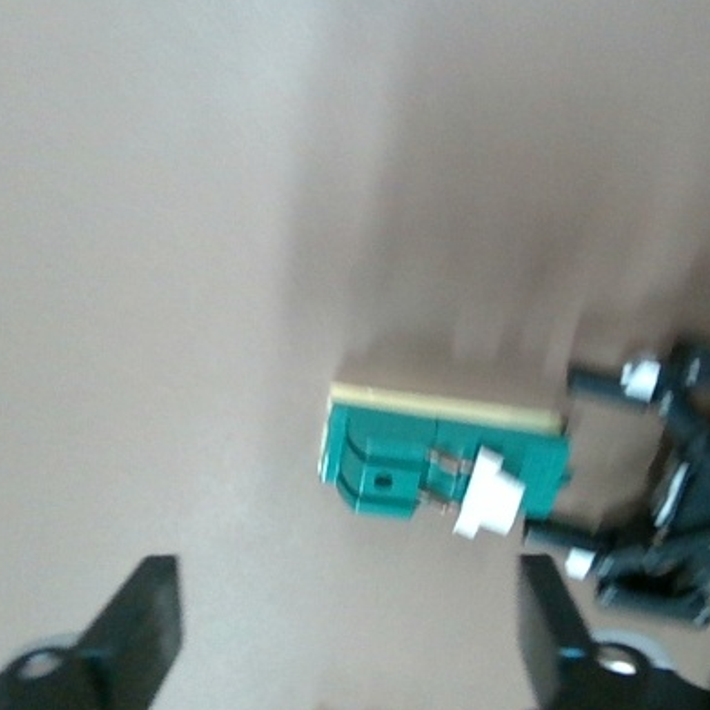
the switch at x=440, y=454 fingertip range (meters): 0.166
